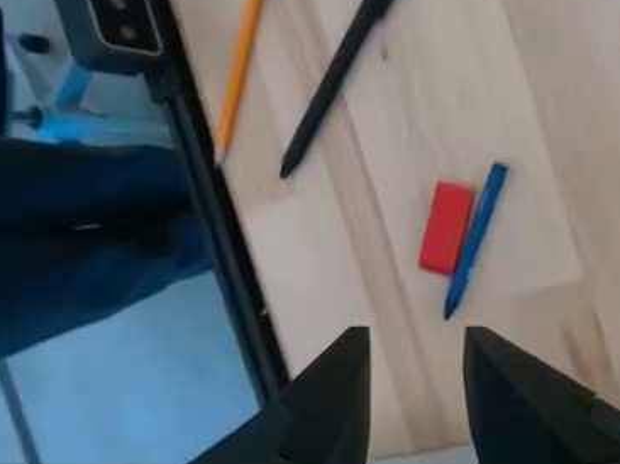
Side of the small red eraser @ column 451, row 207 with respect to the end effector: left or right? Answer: Right, that's it.
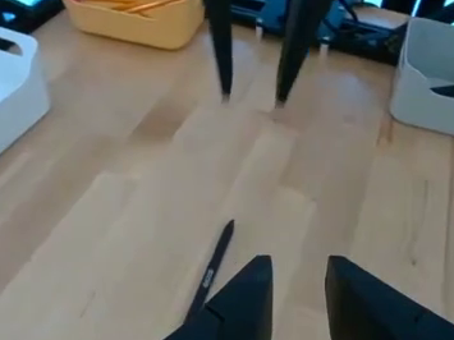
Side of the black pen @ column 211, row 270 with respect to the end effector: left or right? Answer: Left, that's it.
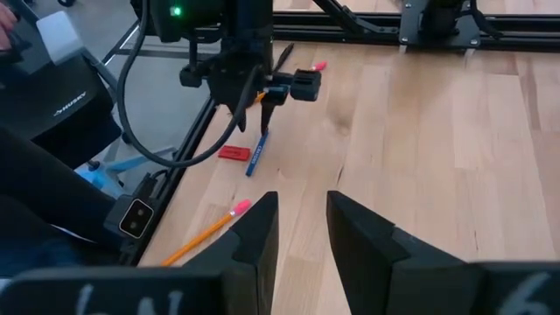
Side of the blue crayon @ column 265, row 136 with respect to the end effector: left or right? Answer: Left, that's it.
